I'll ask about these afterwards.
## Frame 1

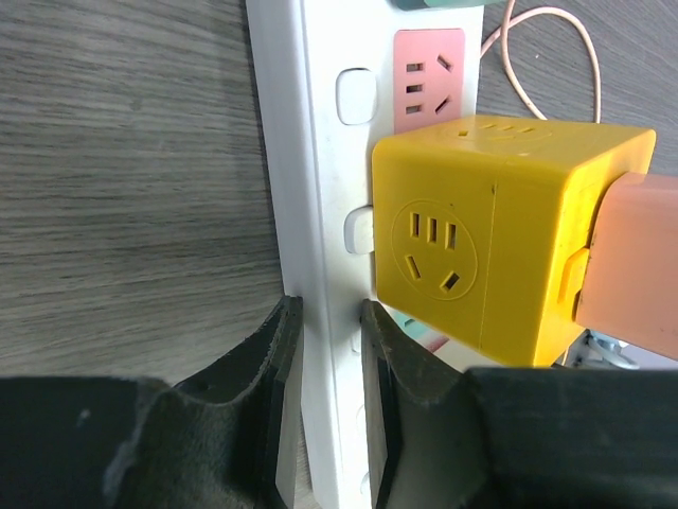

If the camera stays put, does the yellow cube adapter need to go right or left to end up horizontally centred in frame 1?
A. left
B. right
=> A
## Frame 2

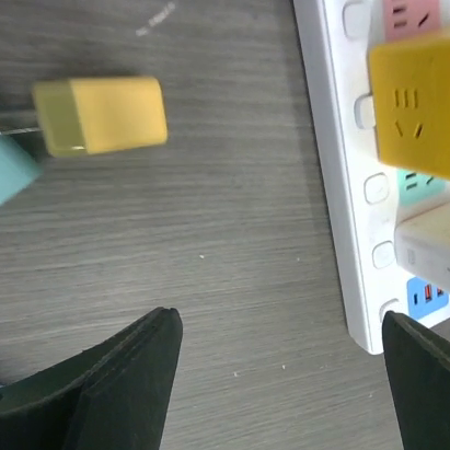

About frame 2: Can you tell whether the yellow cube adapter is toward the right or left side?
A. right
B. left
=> B
